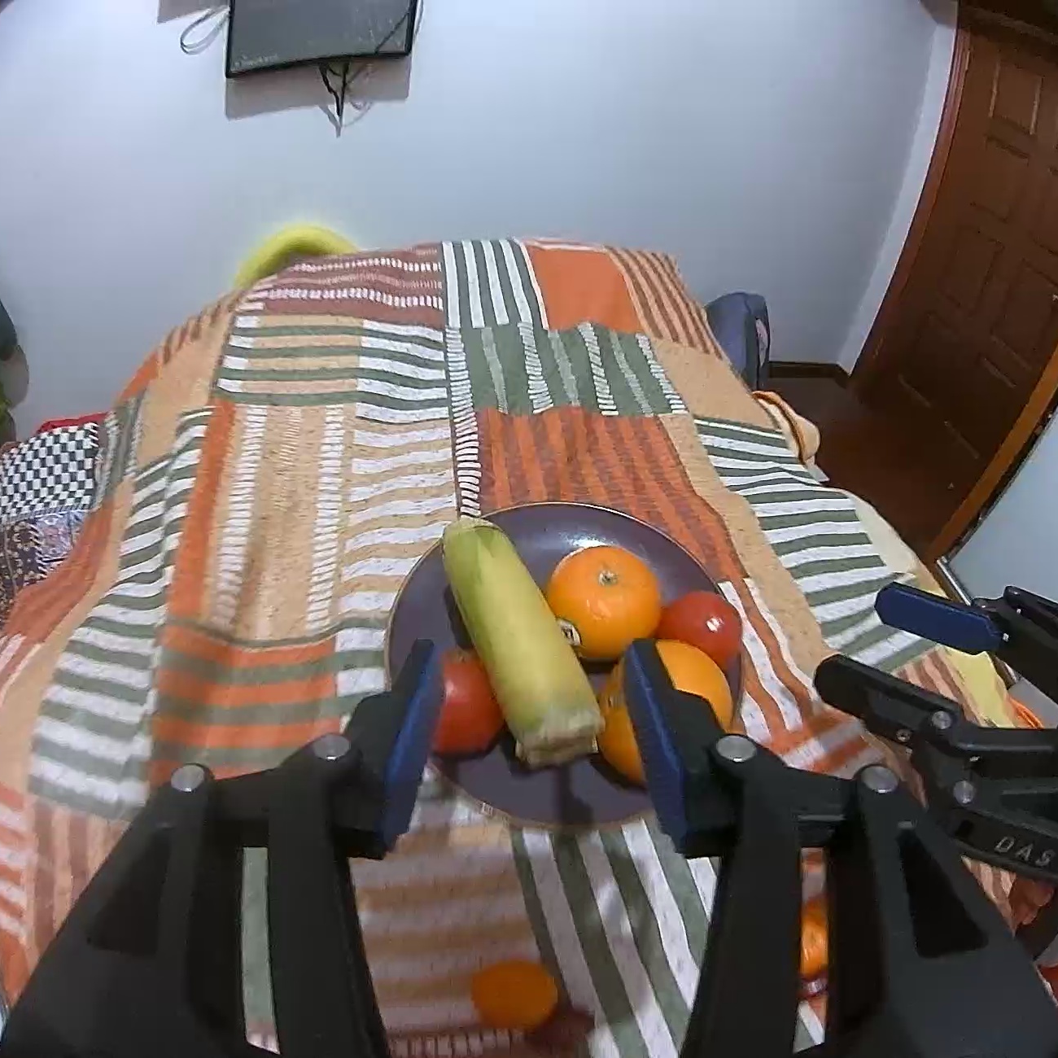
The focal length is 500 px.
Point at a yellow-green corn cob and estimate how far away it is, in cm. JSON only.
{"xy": [536, 677], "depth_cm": 18.8}
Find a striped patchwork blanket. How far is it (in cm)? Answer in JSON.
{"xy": [306, 435], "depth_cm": 34.6}
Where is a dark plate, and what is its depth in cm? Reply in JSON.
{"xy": [582, 791], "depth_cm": 21.6}
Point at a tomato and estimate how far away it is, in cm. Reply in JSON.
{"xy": [699, 618], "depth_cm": 24.1}
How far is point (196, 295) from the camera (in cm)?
92.5
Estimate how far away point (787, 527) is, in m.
0.359
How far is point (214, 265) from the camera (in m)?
0.895
